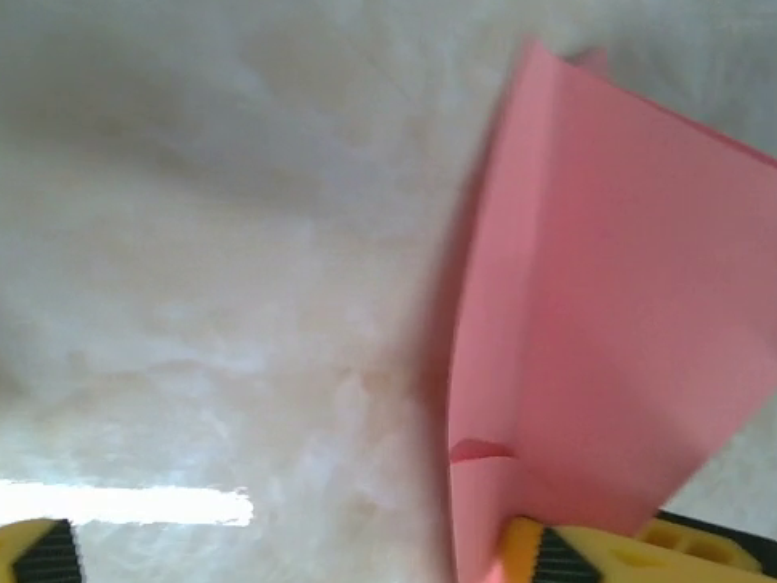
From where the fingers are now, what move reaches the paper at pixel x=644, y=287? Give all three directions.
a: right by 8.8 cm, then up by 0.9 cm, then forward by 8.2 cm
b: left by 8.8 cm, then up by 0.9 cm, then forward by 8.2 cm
a
